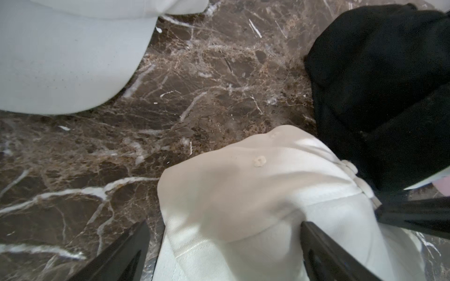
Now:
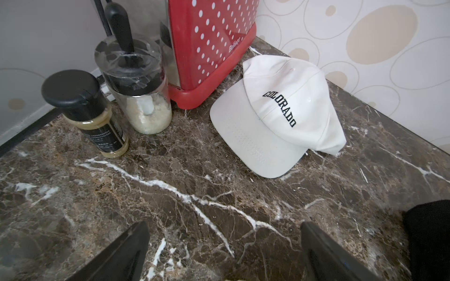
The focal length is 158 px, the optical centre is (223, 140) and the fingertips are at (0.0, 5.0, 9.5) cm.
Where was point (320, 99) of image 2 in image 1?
out of view
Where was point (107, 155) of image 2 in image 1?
out of view
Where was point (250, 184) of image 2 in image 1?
[65, 137]
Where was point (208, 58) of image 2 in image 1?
out of view
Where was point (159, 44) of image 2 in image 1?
out of view
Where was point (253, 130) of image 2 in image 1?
out of view
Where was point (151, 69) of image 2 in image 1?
out of view
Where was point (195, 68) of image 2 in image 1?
out of view
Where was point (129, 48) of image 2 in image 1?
out of view
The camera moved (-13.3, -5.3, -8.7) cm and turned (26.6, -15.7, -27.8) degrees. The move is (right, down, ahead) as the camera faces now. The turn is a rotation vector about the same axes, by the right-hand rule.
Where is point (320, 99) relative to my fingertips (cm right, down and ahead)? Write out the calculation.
Match in image 1: out of view, so can't triangulate
Depth ≈ 27.0 cm
Right of the camera ≈ 16.8 cm
Down from the camera ≈ -6.5 cm
From the fingertips = (right, down, depth) − fingertips = (16.8, -6.5, 27.0) − (0.0, 5.0, 9.5) = (16.8, -11.5, 17.5) cm
Would closing now pinch that exact spot? no
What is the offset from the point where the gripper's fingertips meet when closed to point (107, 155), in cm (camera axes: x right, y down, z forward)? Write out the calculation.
Match in image 1: out of view, so can't triangulate
Depth ≈ 21.0 cm
Right of the camera = (x − centre x) × depth ÷ focal length = (107 − 223) × 21.0 ÷ 158 = -15.4 cm
Down from the camera = (y − centre y) × depth ÷ focal length = (155 − 140) × 21.0 ÷ 158 = 2.0 cm
From the fingertips = (right, down, depth) − fingertips = (-15.4, 2.0, 21.0) − (0.0, 5.0, 9.5) = (-15.4, -3.0, 11.5) cm
Would closing now pinch that exact spot? no
